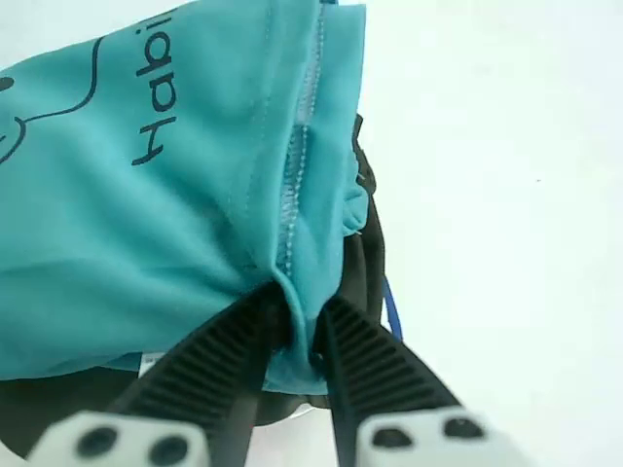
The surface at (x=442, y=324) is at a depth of 0.25 meters.
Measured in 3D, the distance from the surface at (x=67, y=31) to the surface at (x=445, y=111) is 0.22 meters.
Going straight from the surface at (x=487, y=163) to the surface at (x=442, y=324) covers 0.10 meters.
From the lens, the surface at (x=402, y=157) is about 0.26 meters away.
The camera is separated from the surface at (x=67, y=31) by 0.24 meters.
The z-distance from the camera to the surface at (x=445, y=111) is 0.26 meters.
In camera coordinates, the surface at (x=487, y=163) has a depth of 0.26 meters.
